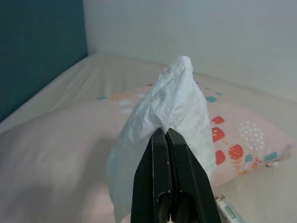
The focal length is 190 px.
The z-distance from the camera to the small box at x=228, y=207 is 37.2 centimetres.
Relative to the camera, the surface at x=92, y=134 sits at a depth of 36.8 centimetres.
From the lens, the surface at x=234, y=188 is about 42.2 centimetres away.
Between the small box at x=228, y=207 and the surface at x=113, y=103, the distance is 32.6 centimetres.
A string stretched from the surface at x=184, y=129 to the surface at x=218, y=204 would measure 33.2 centimetres.
In this photo, of the surface at x=74, y=81 and the surface at x=184, y=129, the more distant one is the surface at x=74, y=81.
The picture puts the surface at x=218, y=204 at a depth of 37.7 centimetres.
